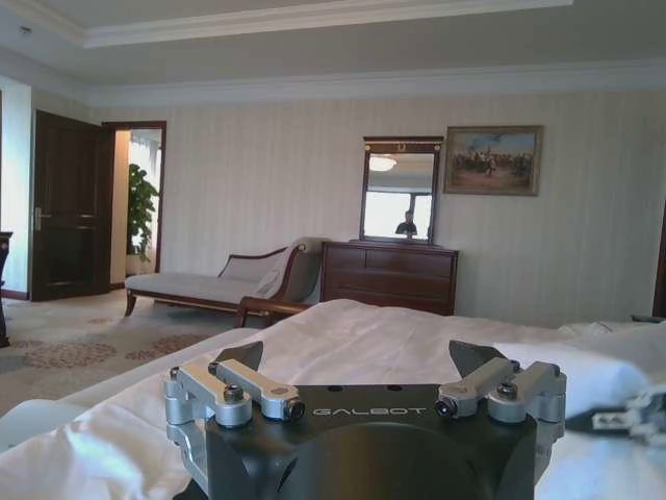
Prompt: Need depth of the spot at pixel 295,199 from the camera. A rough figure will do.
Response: Estimated at 402 centimeters.

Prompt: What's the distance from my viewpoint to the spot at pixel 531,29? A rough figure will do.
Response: Depth: 279 centimeters.

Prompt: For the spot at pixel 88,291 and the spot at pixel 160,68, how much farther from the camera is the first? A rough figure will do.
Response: 70 centimeters farther.

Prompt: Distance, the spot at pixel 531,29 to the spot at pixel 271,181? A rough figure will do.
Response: They're about 250 centimeters apart.

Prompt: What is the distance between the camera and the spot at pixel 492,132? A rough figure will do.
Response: 348 centimeters.

